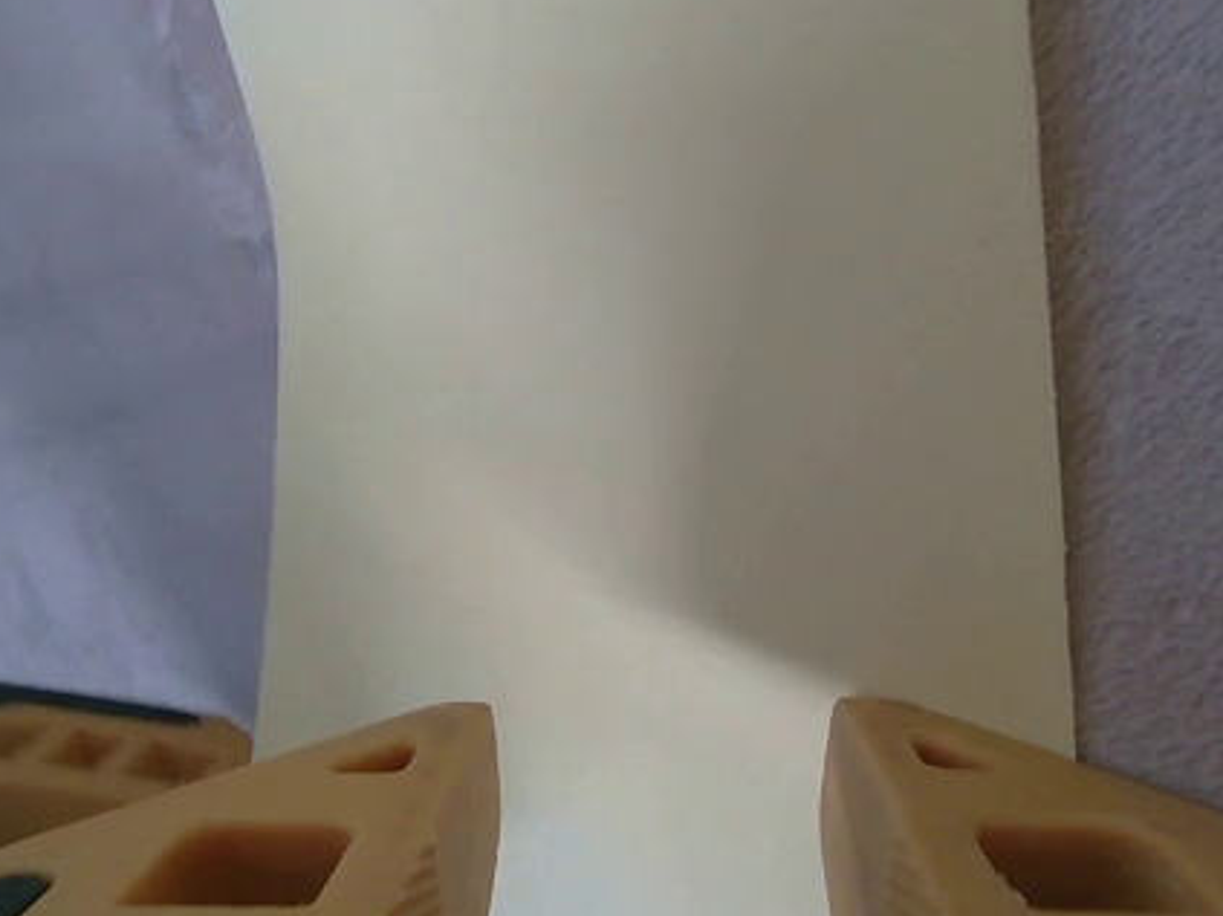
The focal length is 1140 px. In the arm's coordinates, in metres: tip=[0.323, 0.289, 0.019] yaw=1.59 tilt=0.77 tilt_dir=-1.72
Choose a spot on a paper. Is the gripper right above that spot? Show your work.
Paper: pixel (643, 174)
Going straight down, the gripper lands at: (743, 700)
Offset right in the picture ≈ -0.010 m
Offset up in the picture ≈ 0.045 m
Picture right, in the arm's axes = (cos(yaw), sin(yaw)) = (cos(1.59), sin(1.59)) = (-0.019, 1.000)
Picture up, in the arm's axes = (-sin(yaw), cos(yaw)) = (-1.000, -0.019)
Move = offset right * picture right + offset up * picture up = -0.010 * (-0.019, 1.000) + 0.045 * (-1.000, -0.019) = (-0.045, -0.011) m
Goal = tip + move = (0.323, 0.289) + (-0.045, -0.011) = (0.278, 0.278) m
Length of the move = sqrt((-0.045)^2 + (-0.011)^2) = 0.046 m
Lined up (within 0.02 m)? 0.046 >= 0.02, so no
